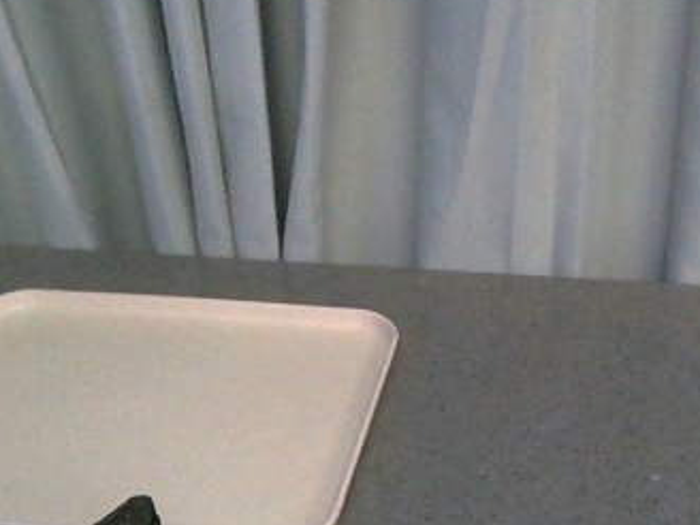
the spot at pixel (x=60, y=314) camera range: 648 mm
Distance (the spot at pixel (x=526, y=20), the spot at pixel (x=227, y=417)): 308 mm
camera-to-spot at pixel (x=299, y=58) distance: 621 mm
depth reading for the spot at pixel (x=351, y=325): 596 mm
the spot at pixel (x=526, y=20) depth from viewpoint: 538 mm
